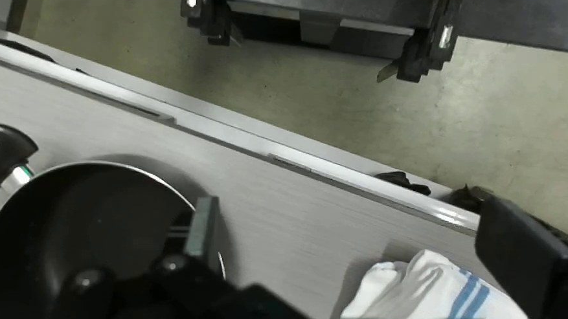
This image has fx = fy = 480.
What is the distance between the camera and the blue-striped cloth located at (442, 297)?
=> Its depth is about 19.5 inches.
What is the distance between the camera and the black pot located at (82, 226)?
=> Its depth is about 21.3 inches.
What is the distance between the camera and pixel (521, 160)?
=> Its depth is about 56.2 inches.
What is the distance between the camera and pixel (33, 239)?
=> Its depth is about 20.1 inches.
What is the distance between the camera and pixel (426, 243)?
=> Its depth is about 20.5 inches.
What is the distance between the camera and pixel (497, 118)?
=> Its depth is about 55.9 inches.
